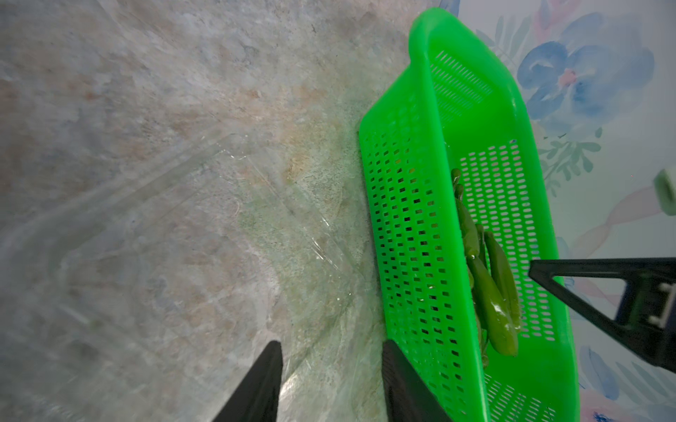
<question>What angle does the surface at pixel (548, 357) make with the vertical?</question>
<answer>Roughly 11°.</answer>
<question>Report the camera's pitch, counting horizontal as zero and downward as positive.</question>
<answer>Roughly 50°.</answer>
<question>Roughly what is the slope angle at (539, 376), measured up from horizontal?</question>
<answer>Roughly 79°.</answer>
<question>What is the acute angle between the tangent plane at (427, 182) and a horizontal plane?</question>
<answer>Roughly 61°.</answer>
